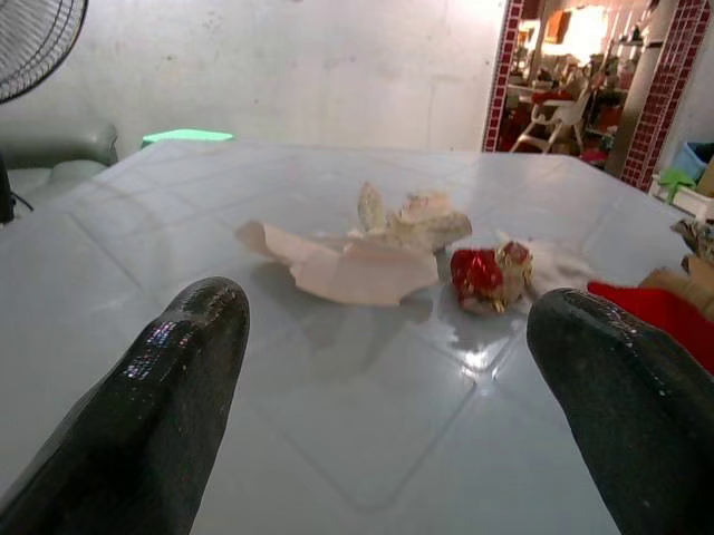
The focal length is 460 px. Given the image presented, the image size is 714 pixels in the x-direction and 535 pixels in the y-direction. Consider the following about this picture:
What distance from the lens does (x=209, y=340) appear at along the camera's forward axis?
0.08 m

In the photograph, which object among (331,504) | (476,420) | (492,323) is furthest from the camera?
(492,323)

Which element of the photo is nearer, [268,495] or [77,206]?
[268,495]

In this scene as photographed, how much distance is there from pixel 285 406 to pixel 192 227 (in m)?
0.27

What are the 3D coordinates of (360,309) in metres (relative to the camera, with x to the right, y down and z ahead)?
(0.000, 0.030, 0.317)

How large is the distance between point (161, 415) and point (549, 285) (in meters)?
0.34

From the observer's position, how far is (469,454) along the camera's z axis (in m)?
0.20

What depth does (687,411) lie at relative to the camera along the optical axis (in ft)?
0.21

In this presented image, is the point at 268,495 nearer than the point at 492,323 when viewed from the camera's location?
Yes

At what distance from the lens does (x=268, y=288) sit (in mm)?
337

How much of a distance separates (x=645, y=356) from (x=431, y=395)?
0.18 metres

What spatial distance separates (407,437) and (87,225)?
37.4 cm

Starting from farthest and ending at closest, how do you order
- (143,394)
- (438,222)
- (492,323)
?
(438,222), (492,323), (143,394)

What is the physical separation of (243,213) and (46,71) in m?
0.39

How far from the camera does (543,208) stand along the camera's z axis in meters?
0.57

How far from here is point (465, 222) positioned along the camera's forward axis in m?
0.41

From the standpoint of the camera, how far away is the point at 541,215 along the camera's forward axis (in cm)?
54.4

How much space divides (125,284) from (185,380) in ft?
0.99

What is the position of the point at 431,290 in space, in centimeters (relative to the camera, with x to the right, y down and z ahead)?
(5.4, 1.8, 34.6)

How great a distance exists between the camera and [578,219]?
1.760 feet

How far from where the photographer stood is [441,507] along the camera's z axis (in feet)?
0.59

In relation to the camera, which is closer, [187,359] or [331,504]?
[187,359]

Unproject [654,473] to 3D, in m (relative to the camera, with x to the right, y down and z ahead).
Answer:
(0.043, 0.030, 0.067)
